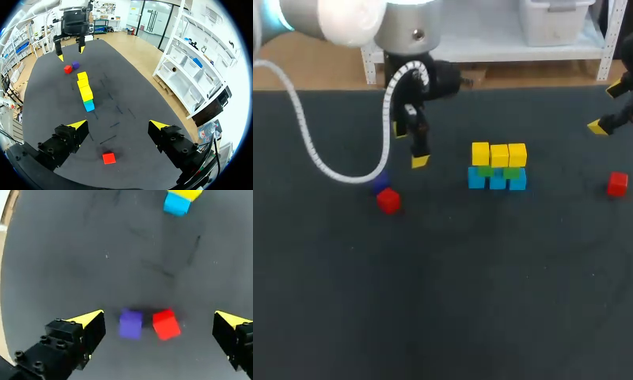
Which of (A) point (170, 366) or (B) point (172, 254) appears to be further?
(A) point (170, 366)

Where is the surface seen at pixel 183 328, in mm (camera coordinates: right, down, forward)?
(86, 72, 221)

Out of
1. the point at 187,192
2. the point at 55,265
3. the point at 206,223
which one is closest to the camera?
the point at 187,192

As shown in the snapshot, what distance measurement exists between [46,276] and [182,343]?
255 millimetres

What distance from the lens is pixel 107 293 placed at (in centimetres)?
22.4

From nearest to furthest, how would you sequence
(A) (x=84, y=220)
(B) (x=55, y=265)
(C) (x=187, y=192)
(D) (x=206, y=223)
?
(C) (x=187, y=192), (D) (x=206, y=223), (A) (x=84, y=220), (B) (x=55, y=265)

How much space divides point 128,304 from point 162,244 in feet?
0.33

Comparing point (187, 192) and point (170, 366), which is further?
point (170, 366)

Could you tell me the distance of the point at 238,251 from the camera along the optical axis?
17.7 cm

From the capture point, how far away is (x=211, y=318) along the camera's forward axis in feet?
0.69

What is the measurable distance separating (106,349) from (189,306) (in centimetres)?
16.2

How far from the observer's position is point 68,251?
0.716 ft

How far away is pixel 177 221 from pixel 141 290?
110 millimetres

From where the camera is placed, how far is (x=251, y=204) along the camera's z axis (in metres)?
0.15

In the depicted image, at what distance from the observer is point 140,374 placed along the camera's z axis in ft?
0.85

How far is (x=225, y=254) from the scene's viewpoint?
0.18 meters

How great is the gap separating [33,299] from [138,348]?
21.4 cm

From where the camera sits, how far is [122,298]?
22.2 cm

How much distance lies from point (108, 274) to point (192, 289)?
0.12 meters

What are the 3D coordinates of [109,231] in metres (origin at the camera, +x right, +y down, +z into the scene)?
(-0.026, -0.073, 0.201)

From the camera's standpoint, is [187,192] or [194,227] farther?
[194,227]

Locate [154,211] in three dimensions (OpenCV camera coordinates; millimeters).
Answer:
(36, -99, 184)

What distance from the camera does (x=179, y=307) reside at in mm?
213
